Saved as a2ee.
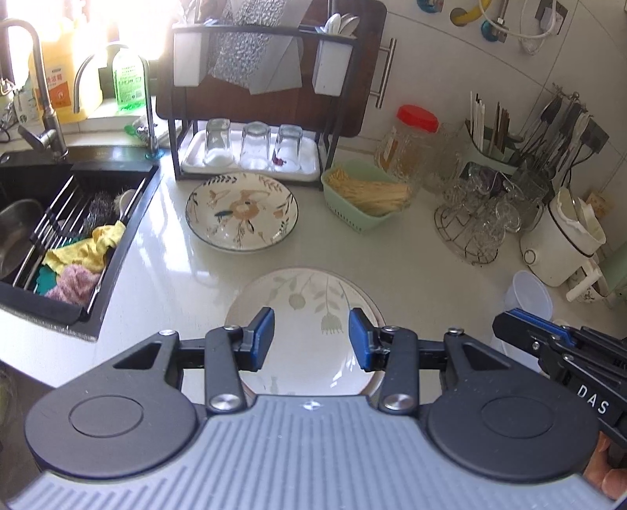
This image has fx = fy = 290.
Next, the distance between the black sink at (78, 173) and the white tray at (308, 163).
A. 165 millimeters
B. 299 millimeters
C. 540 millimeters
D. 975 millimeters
C.
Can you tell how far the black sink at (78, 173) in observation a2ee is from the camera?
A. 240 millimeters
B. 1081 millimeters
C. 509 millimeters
C.
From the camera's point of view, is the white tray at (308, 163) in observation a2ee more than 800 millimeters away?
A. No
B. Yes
A.
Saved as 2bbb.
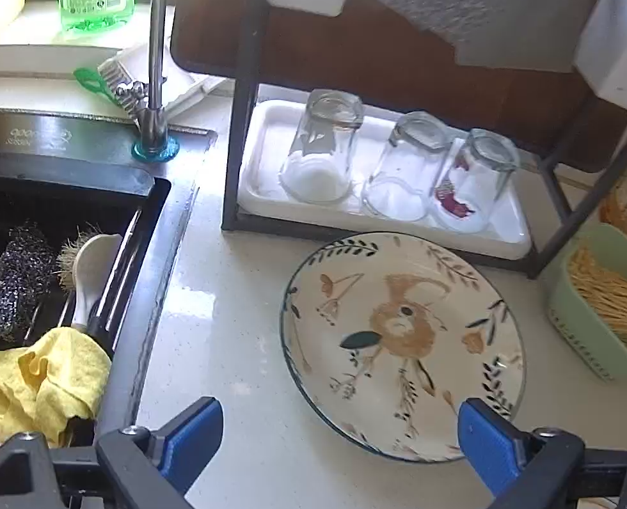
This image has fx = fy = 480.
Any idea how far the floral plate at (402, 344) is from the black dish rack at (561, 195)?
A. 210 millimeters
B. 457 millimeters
A.
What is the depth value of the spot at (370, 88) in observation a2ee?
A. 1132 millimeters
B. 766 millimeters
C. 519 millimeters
C.
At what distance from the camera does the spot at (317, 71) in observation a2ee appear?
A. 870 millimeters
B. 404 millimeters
B.
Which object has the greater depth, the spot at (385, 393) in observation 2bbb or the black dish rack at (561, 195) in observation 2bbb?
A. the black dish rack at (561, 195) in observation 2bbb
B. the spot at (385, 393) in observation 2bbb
A.
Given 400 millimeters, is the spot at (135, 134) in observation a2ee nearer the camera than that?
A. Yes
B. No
B.
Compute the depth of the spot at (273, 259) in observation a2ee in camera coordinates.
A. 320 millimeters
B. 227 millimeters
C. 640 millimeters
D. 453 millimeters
D.
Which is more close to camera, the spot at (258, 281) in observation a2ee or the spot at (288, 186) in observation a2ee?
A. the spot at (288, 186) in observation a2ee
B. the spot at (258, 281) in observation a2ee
B.
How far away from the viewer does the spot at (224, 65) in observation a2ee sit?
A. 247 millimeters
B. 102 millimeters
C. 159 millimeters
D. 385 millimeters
D.
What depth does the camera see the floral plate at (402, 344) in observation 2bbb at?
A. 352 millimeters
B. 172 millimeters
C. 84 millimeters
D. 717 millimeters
A.
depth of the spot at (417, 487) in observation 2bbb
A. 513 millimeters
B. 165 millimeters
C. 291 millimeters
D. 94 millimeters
C.
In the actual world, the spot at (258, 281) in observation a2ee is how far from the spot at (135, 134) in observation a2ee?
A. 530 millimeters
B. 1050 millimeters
A.
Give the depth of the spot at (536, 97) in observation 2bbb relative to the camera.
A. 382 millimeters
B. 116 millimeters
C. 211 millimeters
A.
